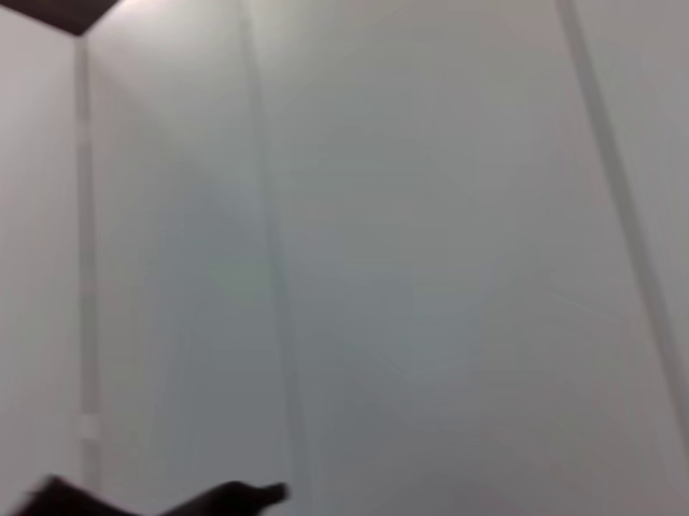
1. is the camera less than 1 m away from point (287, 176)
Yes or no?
Yes.
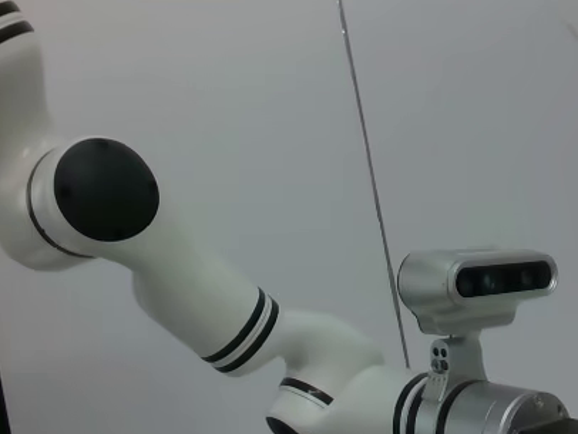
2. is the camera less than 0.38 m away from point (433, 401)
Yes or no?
No.
